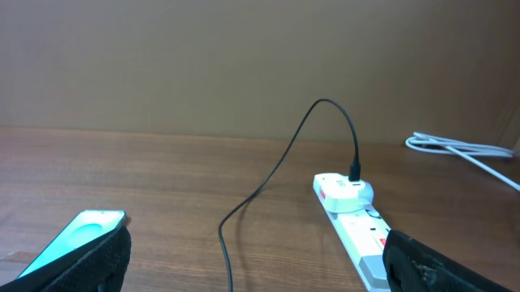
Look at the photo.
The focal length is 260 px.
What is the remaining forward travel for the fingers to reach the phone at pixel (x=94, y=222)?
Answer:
20.6 cm
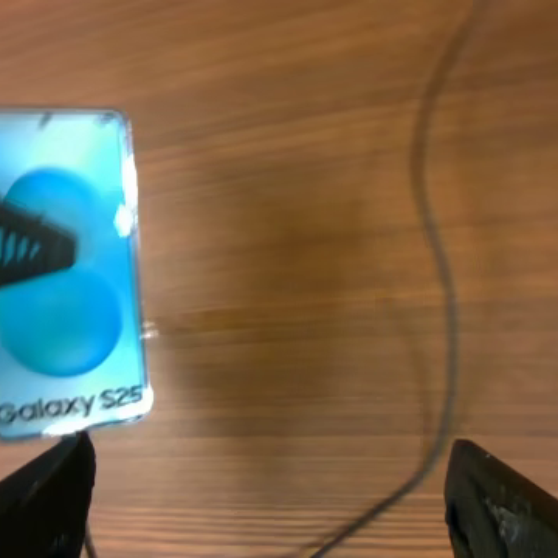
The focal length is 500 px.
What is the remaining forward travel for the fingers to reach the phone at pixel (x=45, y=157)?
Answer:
14.9 cm
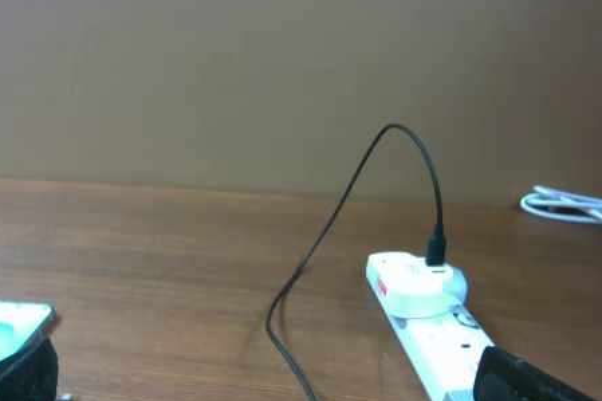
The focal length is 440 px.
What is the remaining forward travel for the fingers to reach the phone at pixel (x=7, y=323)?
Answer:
21.5 cm
